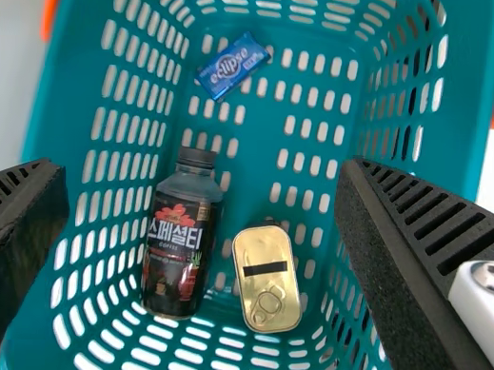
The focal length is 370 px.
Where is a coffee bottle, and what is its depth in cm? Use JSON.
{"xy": [180, 237], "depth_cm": 34.8}
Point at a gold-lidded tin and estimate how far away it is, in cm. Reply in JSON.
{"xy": [266, 279], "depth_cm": 35.6}
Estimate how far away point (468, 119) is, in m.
0.20
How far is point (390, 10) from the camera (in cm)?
30.6
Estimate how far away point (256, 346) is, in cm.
35.5
